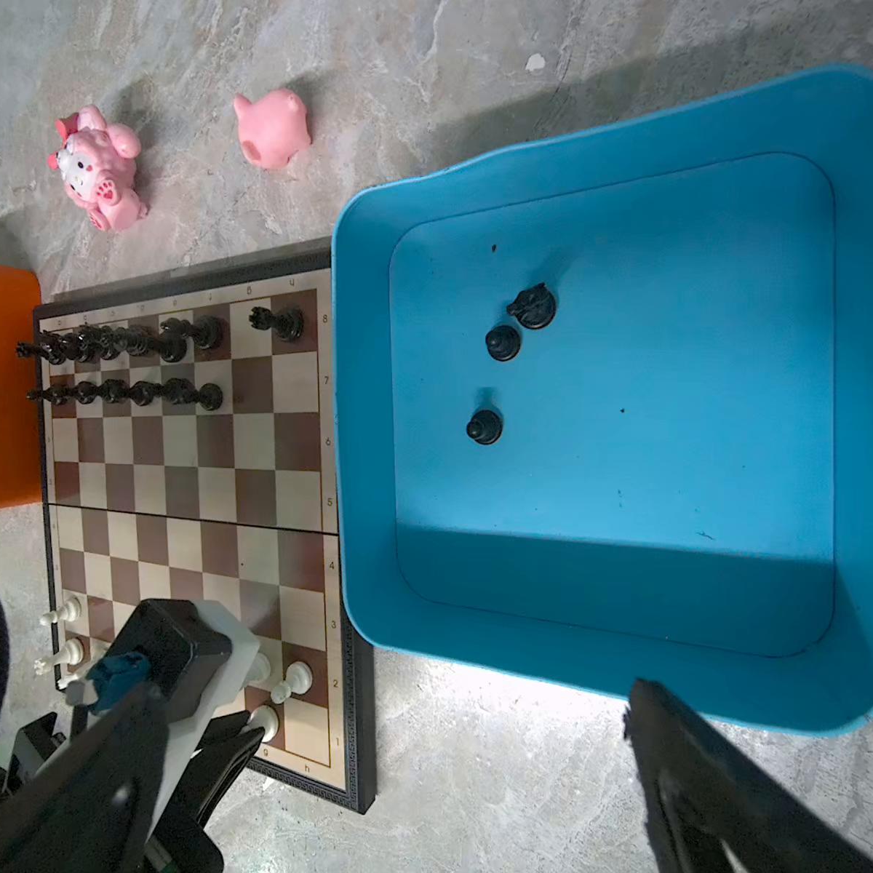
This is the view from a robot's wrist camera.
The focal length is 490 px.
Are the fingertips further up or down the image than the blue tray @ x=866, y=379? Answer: down
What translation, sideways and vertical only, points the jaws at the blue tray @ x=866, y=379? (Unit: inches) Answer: 5.9 inches to the right; 1.2 inches up
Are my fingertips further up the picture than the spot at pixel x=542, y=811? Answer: yes
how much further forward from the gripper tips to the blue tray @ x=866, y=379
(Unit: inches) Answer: 3.2 inches
